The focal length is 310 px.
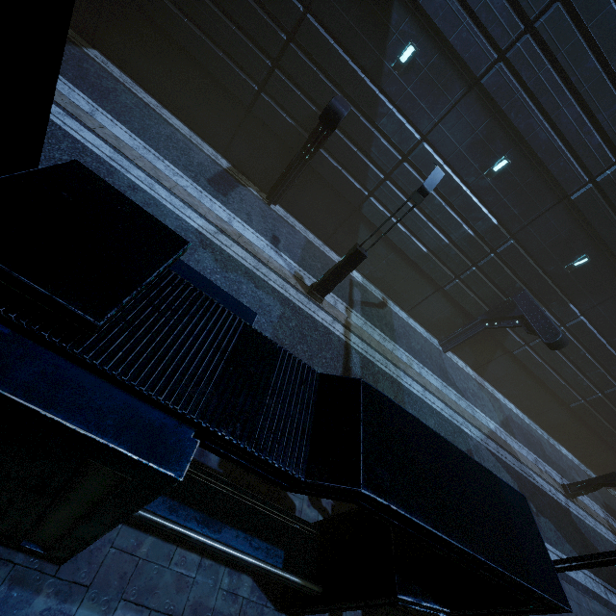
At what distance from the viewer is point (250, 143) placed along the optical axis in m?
13.2

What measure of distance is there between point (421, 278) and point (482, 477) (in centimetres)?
1312

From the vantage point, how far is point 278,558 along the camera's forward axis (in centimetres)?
445

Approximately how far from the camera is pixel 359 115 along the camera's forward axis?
39.0 ft

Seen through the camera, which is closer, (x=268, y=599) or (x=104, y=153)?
(x=268, y=599)

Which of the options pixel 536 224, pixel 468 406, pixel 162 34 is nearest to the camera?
pixel 162 34

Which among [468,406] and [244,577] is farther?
[468,406]

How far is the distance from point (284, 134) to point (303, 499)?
12702mm

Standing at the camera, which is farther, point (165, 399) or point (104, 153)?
point (104, 153)

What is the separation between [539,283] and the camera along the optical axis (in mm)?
14695

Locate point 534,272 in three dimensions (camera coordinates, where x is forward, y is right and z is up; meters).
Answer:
(14.44, 10.63, 1.65)

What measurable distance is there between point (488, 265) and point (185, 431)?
15833 millimetres

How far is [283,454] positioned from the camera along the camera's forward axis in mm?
2336

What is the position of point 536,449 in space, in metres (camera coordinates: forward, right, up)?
(17.38, 12.90, -7.95)

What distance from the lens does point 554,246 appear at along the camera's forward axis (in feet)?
45.4

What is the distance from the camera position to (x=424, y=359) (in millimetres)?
14664

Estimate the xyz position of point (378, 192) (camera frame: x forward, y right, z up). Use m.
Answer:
(13.35, 3.07, 5.03)

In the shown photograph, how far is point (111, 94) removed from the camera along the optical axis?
1067 cm

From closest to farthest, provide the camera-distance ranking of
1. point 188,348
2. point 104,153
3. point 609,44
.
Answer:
1. point 188,348
2. point 104,153
3. point 609,44

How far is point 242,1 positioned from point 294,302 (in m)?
10.4

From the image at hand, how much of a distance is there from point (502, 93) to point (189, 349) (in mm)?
14032

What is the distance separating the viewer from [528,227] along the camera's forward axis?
13539 mm

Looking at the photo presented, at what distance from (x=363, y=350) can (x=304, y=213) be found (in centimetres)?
719
